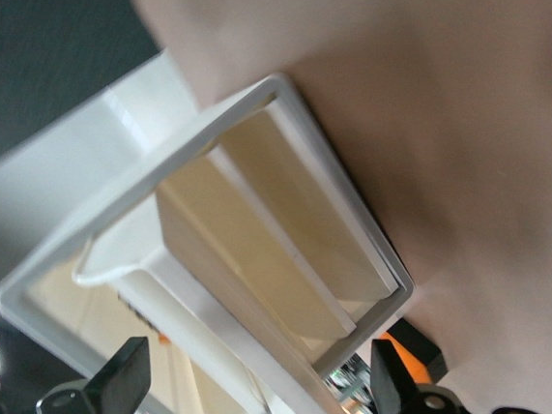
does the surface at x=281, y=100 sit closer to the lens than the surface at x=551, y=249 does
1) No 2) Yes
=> 1)
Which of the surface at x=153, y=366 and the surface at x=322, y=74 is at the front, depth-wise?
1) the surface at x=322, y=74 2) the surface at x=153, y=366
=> 1)
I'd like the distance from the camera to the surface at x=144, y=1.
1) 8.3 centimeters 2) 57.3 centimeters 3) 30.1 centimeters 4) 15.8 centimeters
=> 2)
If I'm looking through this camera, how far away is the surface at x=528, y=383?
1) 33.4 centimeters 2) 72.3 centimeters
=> 1)
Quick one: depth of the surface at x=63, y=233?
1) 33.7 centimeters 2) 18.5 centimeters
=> 1)
